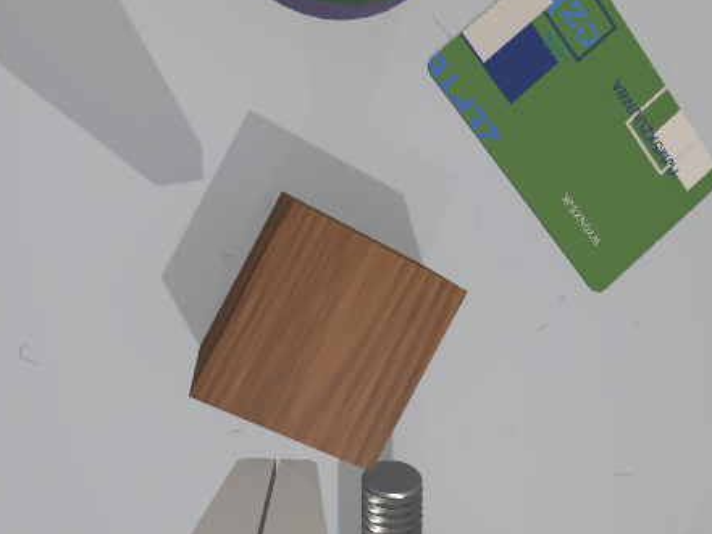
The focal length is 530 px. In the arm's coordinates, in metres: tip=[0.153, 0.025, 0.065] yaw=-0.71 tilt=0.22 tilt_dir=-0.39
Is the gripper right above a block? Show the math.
Block: at (323, 334)
Spot straight below the gripper: (267, 380)
Error right in the picture: about 0.012 m
Error up in the picture: about 0.009 m
Picture right, in the arm's axes = (cos(yaw), sin(yaw)) = (cos(-0.71), sin(-0.71)) = (0.758, -0.652)
Picture up, in the arm's axes = (-sin(yaw), cos(yaw)) = (0.652, 0.758)
Move = error right * picture right + error up * picture up = 0.012 * (0.758, -0.652) + 0.009 * (0.652, 0.758) = (0.015, -0.001) m
Target = tip + move = (0.153, 0.025) + (0.015, -0.001) = (0.168, 0.024) m
Distance to move = sqrt(0.015^2 + (-0.001)^2) = 0.015 m
Lined up (within 0.02 m)? 0.015 < 0.02, so yes
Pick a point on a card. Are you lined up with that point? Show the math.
Card: at (577, 118)
Spot straight below the gripper: (267, 380)
Error right in the picture: about 0.087 m
Error up in the picture: about 0.059 m
Picture right, in the arm's axes = (cos(yaw), sin(yaw)) = (cos(-0.71), sin(-0.71)) = (0.758, -0.652)
Picture up, in the arm's axes = (-sin(yaw), cos(yaw)) = (0.652, 0.758)
Move = error right * picture right + error up * picture up = 0.087 * (0.758, -0.652) + 0.059 * (0.652, 0.758) = (0.104, -0.012) m
Target = tip + move = (0.153, 0.025) + (0.104, -0.012) = (0.257, 0.013) m
Distance to move = sqrt(0.104^2 + (-0.012)^2) = 0.105 m
Lined up (within 0.02 m)? 0.105 >= 0.02, so no
